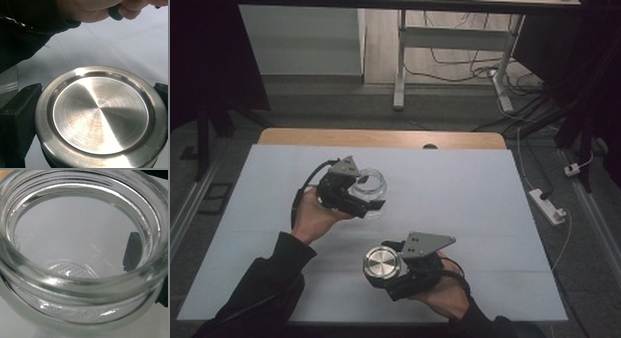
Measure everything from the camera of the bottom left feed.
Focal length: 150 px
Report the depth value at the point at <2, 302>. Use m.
0.19 m
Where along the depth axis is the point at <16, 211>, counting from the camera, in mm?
115 mm
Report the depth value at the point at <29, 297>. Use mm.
69 mm
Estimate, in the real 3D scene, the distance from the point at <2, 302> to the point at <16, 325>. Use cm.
4 cm
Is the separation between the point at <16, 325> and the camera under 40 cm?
yes
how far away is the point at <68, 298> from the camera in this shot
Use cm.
6 cm
